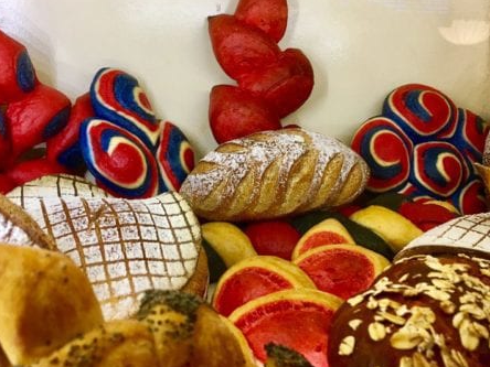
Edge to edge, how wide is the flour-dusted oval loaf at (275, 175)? 95 millimetres, roughly.
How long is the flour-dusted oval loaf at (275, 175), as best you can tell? It comes to about 210 millimetres.
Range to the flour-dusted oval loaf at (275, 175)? Estimated at 1100 millimetres.
